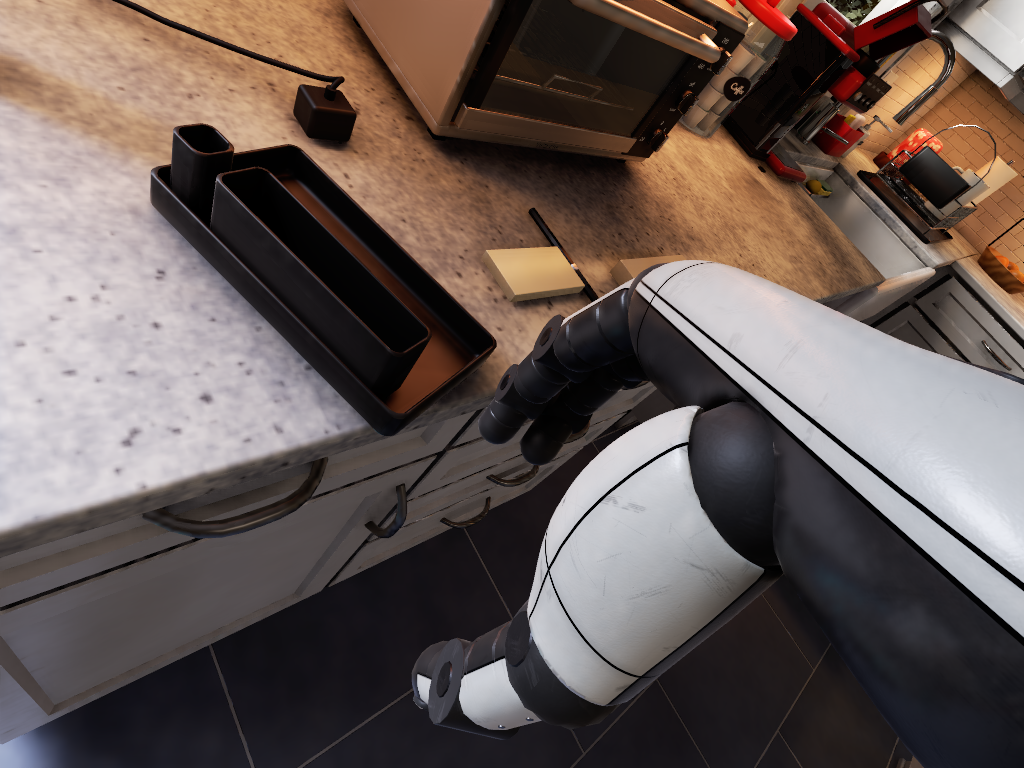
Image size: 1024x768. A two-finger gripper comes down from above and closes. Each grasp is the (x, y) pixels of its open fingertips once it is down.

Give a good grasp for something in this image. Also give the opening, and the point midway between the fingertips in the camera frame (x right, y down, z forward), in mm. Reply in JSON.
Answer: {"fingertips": [[281, 98], [367, 126]], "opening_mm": 81, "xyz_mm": [-181, -263, 520]}

